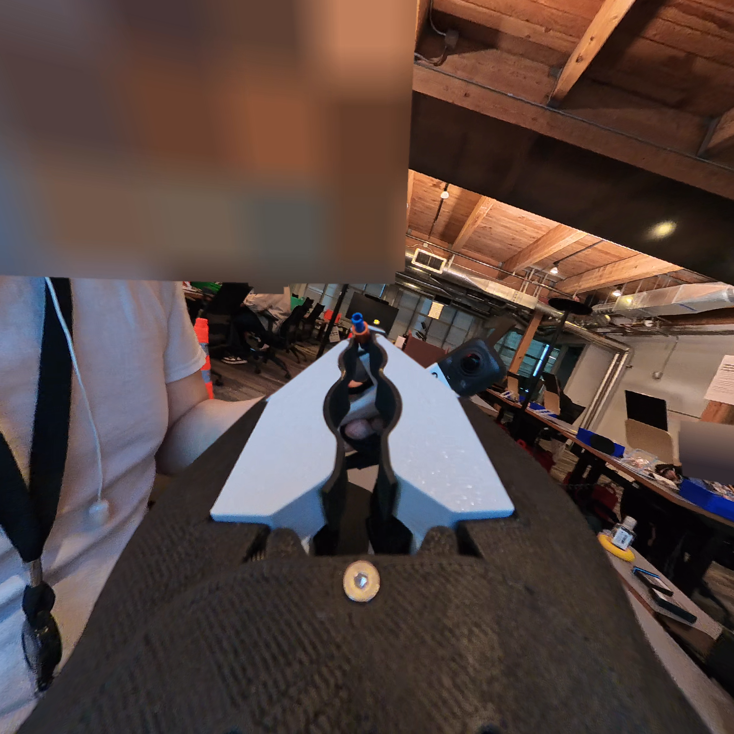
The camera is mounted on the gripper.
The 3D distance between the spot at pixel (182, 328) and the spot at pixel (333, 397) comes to 0.33 m.
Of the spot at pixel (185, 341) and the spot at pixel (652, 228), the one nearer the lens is the spot at pixel (185, 341).
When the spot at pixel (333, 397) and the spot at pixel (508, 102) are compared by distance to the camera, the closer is the spot at pixel (333, 397).
